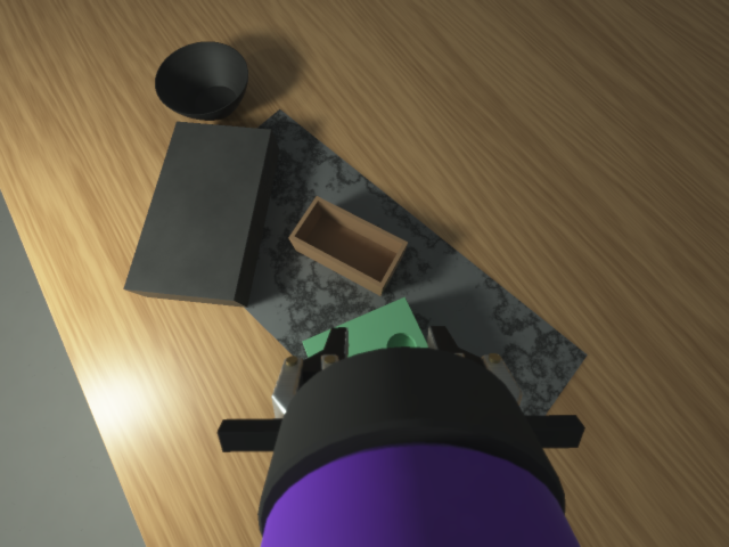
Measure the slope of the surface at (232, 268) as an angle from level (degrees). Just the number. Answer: 0
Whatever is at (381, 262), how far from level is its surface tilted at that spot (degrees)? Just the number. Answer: 0
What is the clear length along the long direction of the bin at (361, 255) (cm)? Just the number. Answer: 11.3
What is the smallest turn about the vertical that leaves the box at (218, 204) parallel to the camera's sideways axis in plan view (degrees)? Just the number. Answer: 84
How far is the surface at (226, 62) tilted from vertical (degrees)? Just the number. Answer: 35
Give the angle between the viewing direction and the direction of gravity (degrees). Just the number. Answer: 16
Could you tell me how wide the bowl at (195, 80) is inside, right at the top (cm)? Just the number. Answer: 12.1
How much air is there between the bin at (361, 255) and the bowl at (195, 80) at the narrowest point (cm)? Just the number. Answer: 17.3
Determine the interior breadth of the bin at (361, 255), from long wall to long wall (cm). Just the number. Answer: 5.2
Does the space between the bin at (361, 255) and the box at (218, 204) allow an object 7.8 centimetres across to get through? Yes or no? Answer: no
